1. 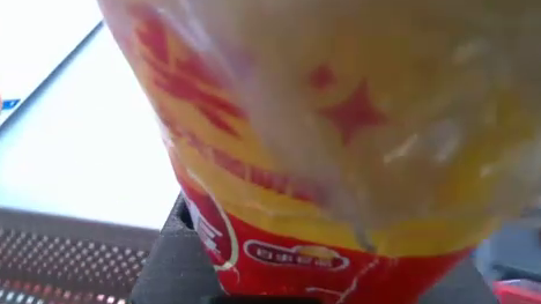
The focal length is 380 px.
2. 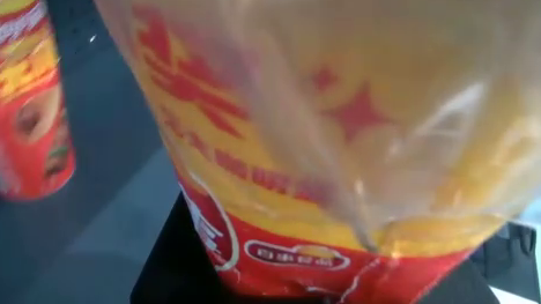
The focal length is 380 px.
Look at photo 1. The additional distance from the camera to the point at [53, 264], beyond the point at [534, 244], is nine centimetres.
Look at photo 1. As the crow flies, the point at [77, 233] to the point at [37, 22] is one hundred fifty-four centimetres.
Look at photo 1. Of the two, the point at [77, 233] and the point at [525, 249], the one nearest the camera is the point at [525, 249].
